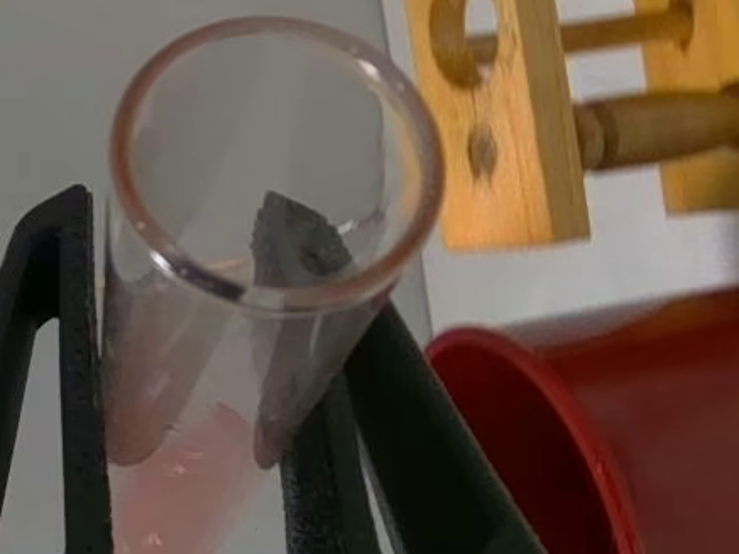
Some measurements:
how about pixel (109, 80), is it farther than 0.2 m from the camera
Yes.
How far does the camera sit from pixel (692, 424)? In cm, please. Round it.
About 21 cm.
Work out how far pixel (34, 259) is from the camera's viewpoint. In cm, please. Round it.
About 11 cm.
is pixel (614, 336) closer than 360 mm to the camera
Yes.
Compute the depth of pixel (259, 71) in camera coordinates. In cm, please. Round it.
About 9 cm.
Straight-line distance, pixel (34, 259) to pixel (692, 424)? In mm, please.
About 134 mm.
